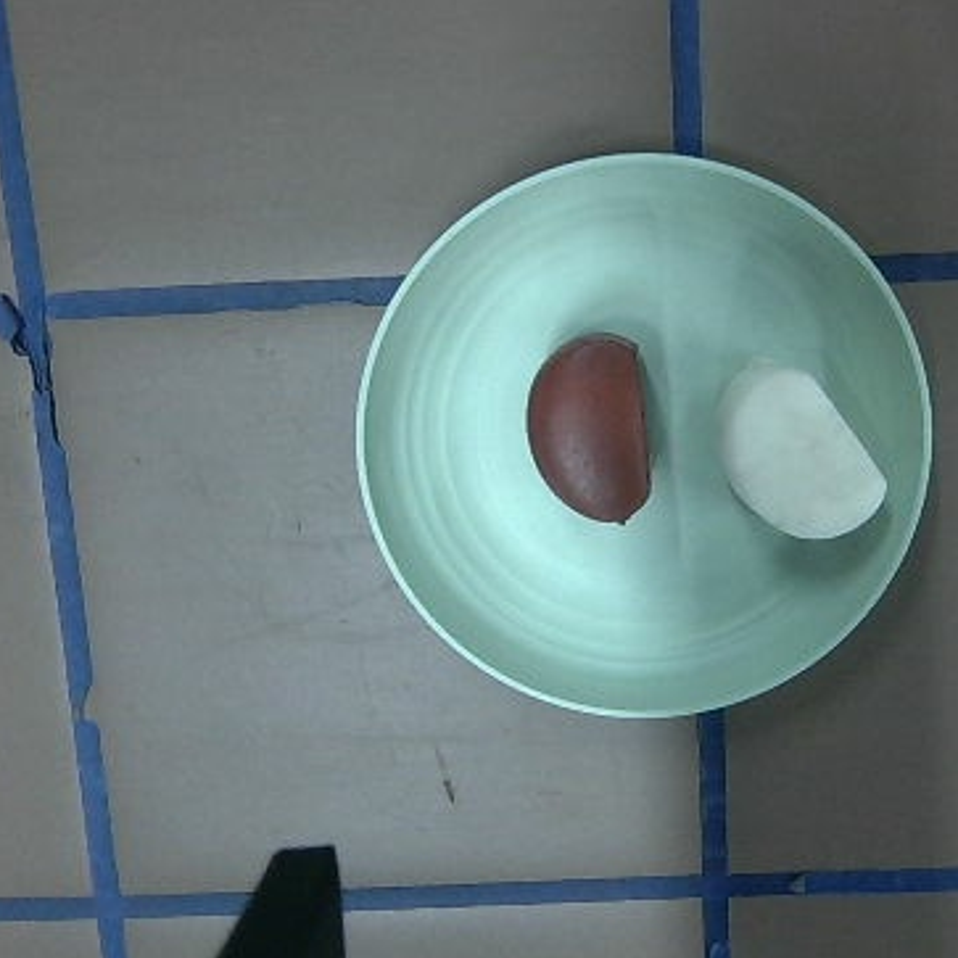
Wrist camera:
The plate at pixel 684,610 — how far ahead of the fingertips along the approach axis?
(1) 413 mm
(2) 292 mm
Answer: (2) 292 mm
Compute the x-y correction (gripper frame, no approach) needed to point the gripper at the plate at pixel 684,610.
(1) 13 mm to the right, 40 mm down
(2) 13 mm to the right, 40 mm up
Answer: (1) 13 mm to the right, 40 mm down
